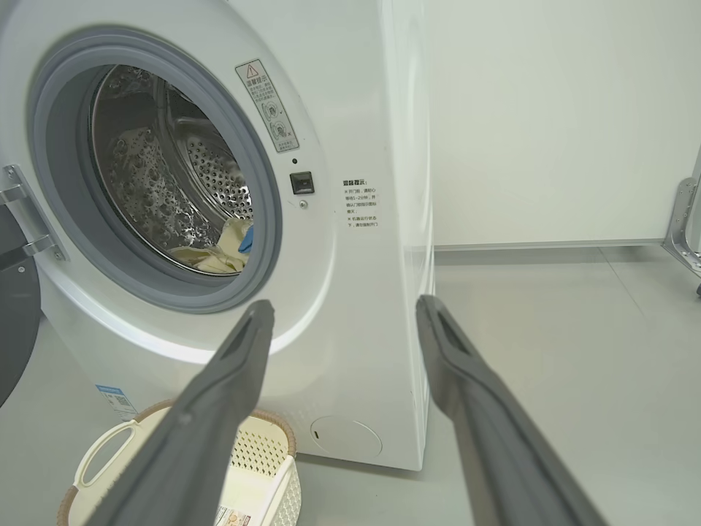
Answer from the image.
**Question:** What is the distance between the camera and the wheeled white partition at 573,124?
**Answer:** 87.6 centimetres

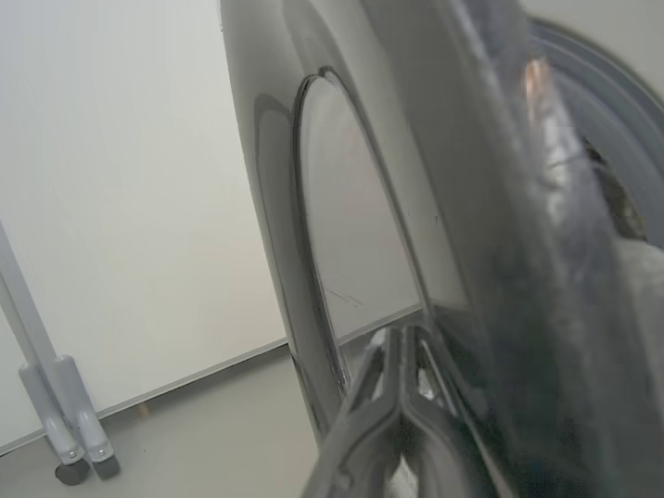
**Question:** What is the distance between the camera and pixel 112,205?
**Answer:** 113.8 centimetres

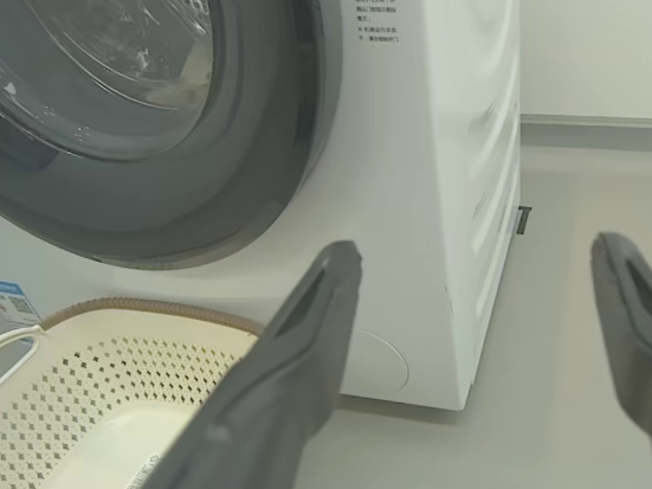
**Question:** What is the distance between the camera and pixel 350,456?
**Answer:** 66.8 centimetres

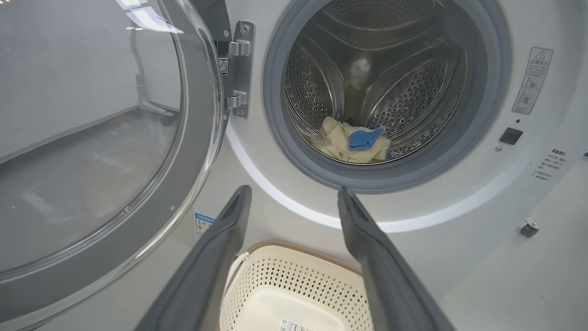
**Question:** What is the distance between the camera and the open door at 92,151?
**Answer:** 19.4 centimetres

